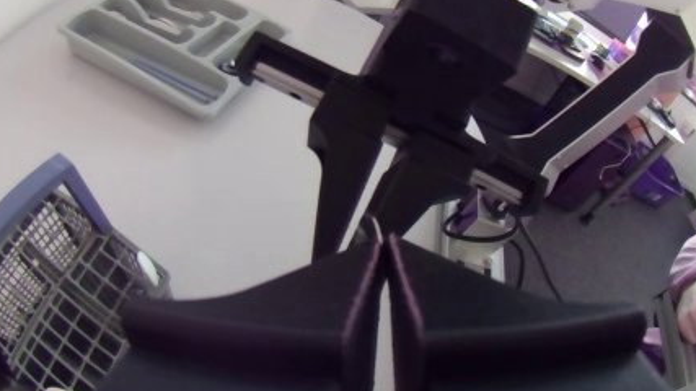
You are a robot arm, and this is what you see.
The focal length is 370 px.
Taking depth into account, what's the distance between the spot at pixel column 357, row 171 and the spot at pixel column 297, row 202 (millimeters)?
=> Close to 328mm.
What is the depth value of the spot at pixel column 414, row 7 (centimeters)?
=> It's roughly 10.5cm from the lens.
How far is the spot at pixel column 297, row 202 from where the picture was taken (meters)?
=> Close to 0.468m.
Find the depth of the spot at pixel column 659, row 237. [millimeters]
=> Maybe 1943mm.
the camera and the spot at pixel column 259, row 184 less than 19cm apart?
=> nope
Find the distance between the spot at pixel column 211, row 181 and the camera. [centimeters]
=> 44.7cm, roughly.
